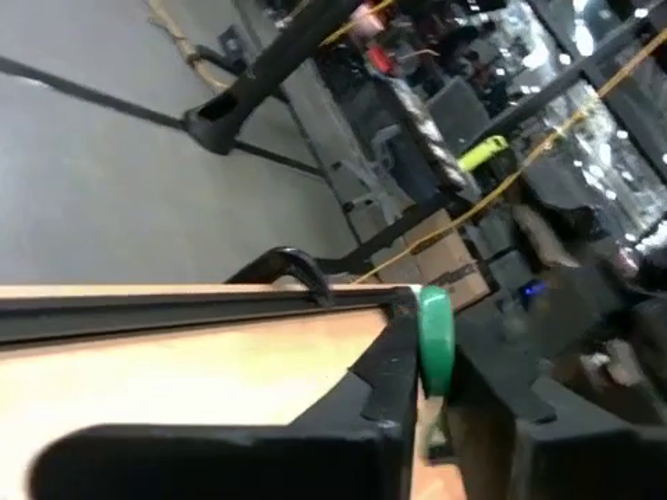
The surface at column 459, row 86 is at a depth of 2.9 m.
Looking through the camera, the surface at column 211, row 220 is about 1.8 m away.
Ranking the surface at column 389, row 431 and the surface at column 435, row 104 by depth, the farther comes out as the surface at column 435, row 104.
